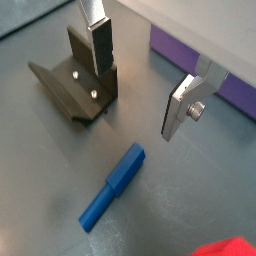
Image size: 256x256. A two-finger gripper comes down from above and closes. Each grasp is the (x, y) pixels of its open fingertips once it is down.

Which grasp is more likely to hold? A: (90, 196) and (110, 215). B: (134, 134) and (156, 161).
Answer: A

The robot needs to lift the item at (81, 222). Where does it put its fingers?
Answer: [[103, 172], [126, 203]]

